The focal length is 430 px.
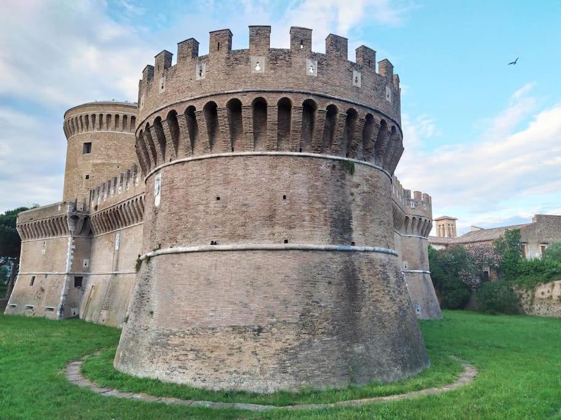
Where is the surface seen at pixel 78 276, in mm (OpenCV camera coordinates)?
(-15148, 4988, 32219)

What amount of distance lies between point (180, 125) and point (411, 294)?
78.3 feet

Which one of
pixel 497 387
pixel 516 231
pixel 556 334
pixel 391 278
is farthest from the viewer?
pixel 516 231

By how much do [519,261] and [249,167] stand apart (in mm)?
35894

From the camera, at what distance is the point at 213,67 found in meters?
12.9

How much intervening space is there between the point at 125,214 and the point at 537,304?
1292 inches

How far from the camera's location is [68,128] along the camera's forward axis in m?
37.6

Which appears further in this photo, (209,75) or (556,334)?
(556,334)

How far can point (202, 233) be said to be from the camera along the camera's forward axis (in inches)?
487

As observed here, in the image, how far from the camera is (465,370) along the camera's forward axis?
13461mm

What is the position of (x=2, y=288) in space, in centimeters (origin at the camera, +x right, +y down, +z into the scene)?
(-3572, 1011, 5512)

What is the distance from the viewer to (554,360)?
15.0m

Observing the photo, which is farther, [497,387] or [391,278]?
[391,278]

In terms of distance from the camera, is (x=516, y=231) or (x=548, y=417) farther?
(x=516, y=231)

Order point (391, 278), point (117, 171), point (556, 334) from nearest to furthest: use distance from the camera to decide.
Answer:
point (391, 278) < point (556, 334) < point (117, 171)

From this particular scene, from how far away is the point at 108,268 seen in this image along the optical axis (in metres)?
29.4

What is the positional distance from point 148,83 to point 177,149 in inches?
125

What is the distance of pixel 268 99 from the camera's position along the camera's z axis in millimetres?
12328

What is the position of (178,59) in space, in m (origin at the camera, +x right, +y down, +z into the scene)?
(-3.24, -4.81, 13.70)

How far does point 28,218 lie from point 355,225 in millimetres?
34568

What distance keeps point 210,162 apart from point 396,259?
6.93 metres

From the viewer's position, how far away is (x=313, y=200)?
12.4 metres

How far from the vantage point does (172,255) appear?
12.8m
